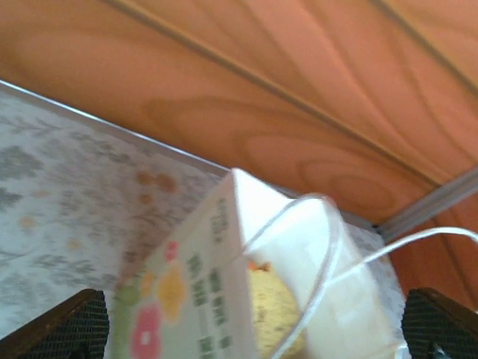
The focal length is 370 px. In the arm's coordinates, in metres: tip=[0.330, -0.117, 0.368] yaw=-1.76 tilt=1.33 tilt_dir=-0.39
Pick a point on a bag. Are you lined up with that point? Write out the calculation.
Bag: pixel (203, 313)
Where the gripper would land if lowered vertically: below the image
Gap right in the image: about 0.081 m
Gap up in the image: about 0.088 m
Image right, in the arm's axes = (cos(yaw), sin(yaw)) = (cos(-1.76), sin(-1.76)) = (-0.188, -0.982)
Image up, in the arm's axes = (-sin(yaw), cos(yaw)) = (0.982, -0.188)
Move = gap right * image right + gap up * image up = 0.081 * (-0.188, -0.982) + 0.088 * (0.982, -0.188) = (0.071, -0.096) m
Goal = tip + move = (0.330, -0.117) + (0.071, -0.096) = (0.401, -0.213) m
Distance to move = sqrt(0.071^2 + (-0.096)^2) = 0.119 m
Lined up (within 0.02 m)? 0.119 >= 0.02, so no
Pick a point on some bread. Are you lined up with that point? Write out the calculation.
Bread: pixel (276, 311)
Where the gripper would land if lowered vertically: below the image
Gap right in the image: about 0.163 m
Gap up in the image: about 0.116 m
Image right, in the arm's axes = (cos(yaw), sin(yaw)) = (cos(-1.76), sin(-1.76)) = (-0.188, -0.982)
Image up, in the arm's axes = (-sin(yaw), cos(yaw)) = (0.982, -0.188)
Move = gap right * image right + gap up * image up = 0.163 * (-0.188, -0.982) + 0.116 * (0.982, -0.188) = (0.083, -0.182) m
Goal = tip + move = (0.330, -0.117) + (0.083, -0.182) = (0.413, -0.299) m
Distance to move = sqrt(0.083^2 + (-0.182)^2) = 0.200 m
Lined up (within 0.02 m)? 0.200 >= 0.02, so no
